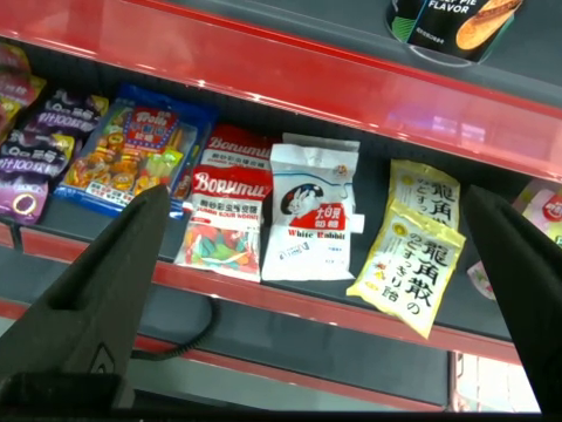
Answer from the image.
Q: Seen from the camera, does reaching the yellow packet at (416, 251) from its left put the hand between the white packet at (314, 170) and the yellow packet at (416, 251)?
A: yes
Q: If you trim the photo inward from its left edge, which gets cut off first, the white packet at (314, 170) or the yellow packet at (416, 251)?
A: the white packet
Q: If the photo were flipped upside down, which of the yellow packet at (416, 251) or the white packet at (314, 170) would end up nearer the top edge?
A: the yellow packet
